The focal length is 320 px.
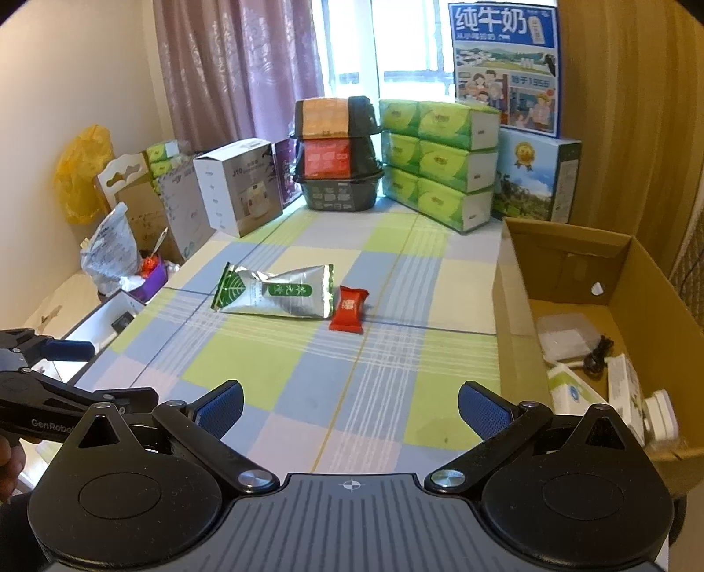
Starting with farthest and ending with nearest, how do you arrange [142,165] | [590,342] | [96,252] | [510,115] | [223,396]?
[142,165]
[96,252]
[510,115]
[590,342]
[223,396]

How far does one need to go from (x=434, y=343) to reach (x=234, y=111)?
163.9 centimetres

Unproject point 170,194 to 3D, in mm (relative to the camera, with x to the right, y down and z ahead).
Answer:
(-720, -438, 1123)

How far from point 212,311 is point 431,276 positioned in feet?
1.17

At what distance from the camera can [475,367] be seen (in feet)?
1.21

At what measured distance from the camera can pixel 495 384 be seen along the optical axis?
0.34 m

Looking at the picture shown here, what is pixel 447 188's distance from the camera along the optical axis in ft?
1.92

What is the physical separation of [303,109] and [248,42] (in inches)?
45.17

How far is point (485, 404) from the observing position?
0.331ft

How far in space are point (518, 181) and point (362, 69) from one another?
1.31 meters

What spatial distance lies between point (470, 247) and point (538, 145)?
241 millimetres

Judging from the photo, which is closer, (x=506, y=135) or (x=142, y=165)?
(x=506, y=135)

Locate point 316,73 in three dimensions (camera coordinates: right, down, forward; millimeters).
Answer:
(-164, -1083, 1267)

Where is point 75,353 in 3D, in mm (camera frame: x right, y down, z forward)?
(-236, 42, 206)

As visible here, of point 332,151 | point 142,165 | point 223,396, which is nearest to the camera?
point 223,396

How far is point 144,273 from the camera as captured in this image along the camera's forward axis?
41.62 inches

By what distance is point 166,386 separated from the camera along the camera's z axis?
37.6 cm

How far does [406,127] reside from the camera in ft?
1.98

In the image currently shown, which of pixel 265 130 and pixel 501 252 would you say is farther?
pixel 265 130

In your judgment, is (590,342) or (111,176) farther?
(111,176)

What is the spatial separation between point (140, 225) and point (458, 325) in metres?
1.27

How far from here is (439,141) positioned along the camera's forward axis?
548 mm

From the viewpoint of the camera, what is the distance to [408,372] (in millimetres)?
375
